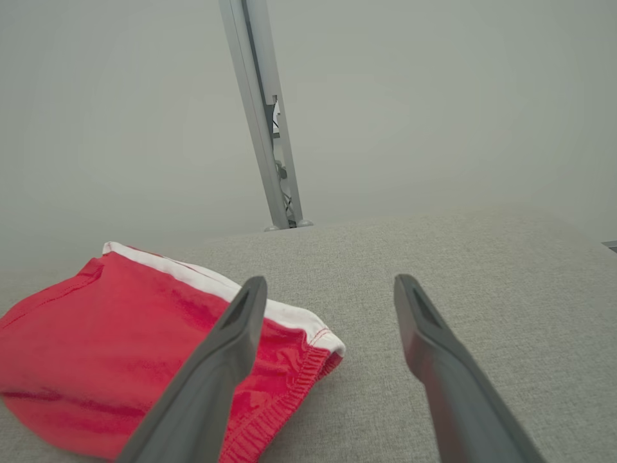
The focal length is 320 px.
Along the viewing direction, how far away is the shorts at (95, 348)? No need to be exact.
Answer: About 23 centimetres
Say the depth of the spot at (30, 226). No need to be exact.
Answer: About 71 centimetres
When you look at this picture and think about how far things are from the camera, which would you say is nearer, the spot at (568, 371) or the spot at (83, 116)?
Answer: The spot at (568, 371)
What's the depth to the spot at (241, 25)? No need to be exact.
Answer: About 57 centimetres
